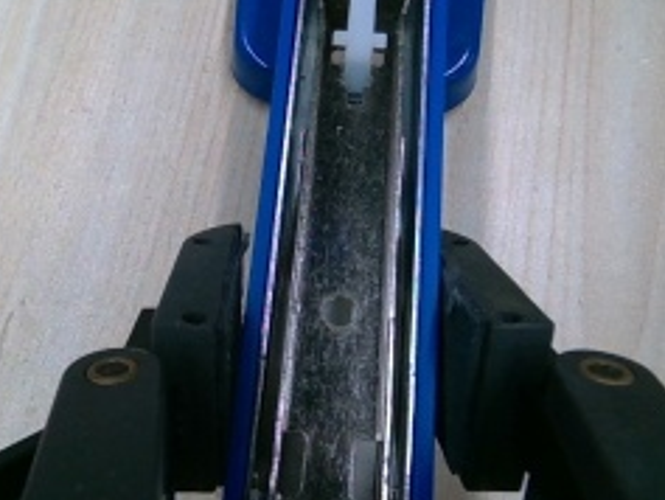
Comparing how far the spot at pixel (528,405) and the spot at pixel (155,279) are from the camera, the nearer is the spot at pixel (528,405).
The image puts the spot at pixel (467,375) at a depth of 7.6 cm.
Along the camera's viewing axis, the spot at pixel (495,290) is 8.0 cm out.
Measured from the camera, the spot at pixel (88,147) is 12.4 cm away.
